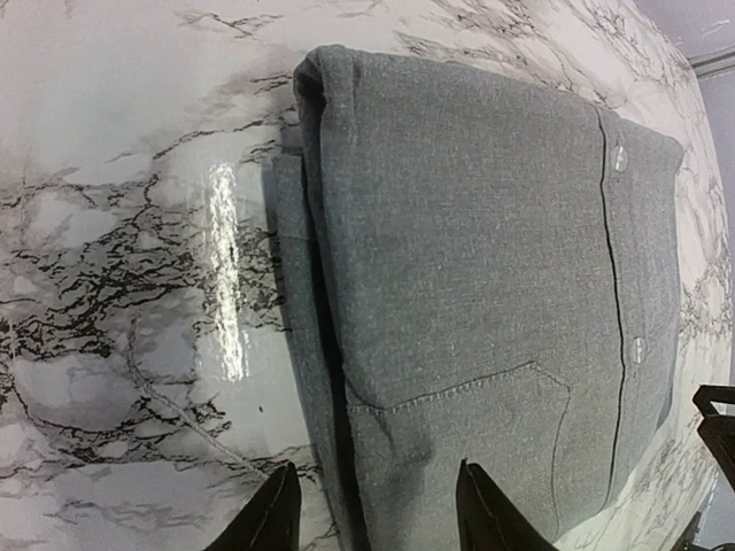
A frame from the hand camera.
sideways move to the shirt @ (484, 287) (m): right by 0.03
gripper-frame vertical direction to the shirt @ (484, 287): up
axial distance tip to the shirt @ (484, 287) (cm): 5
